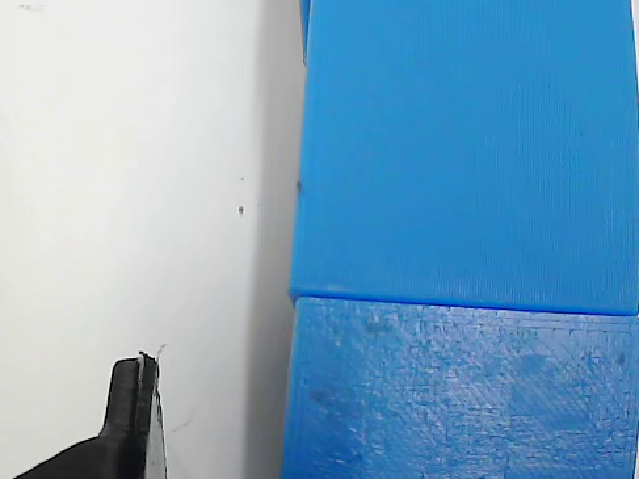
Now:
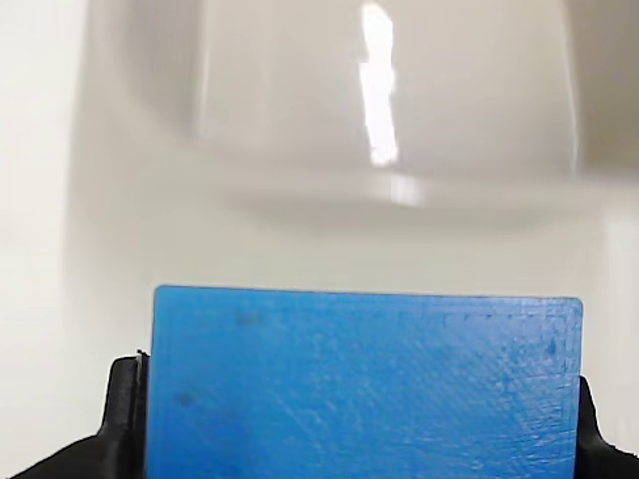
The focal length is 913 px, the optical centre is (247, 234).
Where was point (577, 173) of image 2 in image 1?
out of view
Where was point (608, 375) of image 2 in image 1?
out of view
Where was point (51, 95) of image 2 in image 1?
out of view
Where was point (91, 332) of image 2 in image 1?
out of view
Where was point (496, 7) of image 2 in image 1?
out of view
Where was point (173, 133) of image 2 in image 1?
out of view
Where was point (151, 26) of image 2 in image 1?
out of view
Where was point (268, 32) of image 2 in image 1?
out of view
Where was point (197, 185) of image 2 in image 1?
out of view
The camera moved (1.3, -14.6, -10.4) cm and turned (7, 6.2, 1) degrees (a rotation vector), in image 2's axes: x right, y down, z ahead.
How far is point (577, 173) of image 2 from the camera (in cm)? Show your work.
Match in image 1: out of view, so can't triangulate
Depth by eye ~ 32.9 cm
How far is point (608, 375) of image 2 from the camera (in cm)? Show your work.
Match in image 1: out of view, so can't triangulate
Depth by eye ~ 30.8 cm
